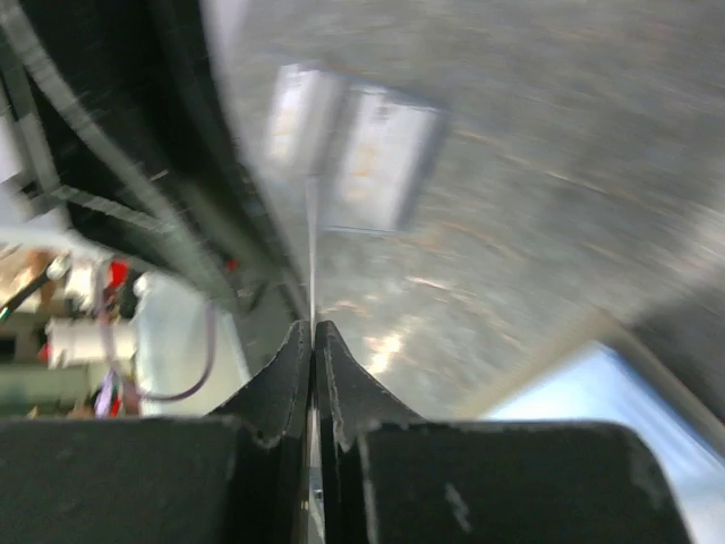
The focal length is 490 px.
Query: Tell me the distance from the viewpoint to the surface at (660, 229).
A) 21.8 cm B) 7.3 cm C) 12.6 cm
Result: A
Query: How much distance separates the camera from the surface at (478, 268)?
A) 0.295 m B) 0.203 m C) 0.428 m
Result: A
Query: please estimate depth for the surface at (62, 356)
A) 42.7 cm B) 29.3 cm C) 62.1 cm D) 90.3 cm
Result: D
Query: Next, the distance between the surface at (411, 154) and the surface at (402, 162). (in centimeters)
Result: 1.0 cm
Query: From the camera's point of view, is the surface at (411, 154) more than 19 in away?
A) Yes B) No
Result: B
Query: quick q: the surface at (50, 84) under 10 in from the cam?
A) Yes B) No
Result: A
